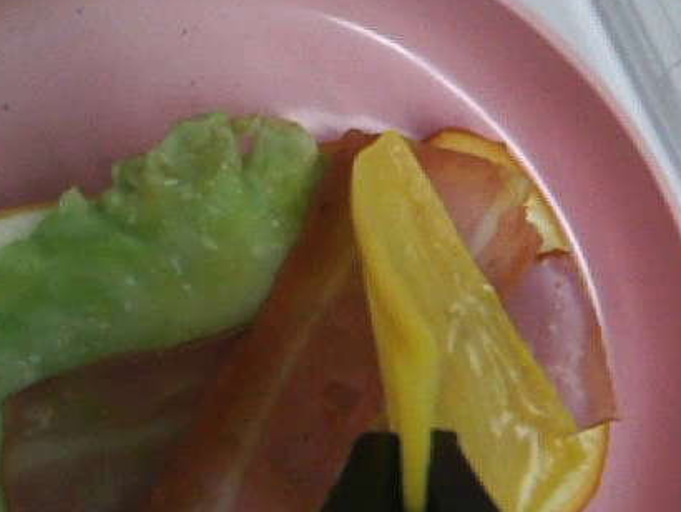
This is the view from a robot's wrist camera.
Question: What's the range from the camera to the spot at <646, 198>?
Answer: The depth is 19 centimetres.

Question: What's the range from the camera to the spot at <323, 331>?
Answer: The depth is 16 centimetres.

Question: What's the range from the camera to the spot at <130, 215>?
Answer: The depth is 15 centimetres.

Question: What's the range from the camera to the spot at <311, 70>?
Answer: The depth is 19 centimetres.

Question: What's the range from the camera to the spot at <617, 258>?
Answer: The depth is 20 centimetres.

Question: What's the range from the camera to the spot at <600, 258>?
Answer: The depth is 20 centimetres.

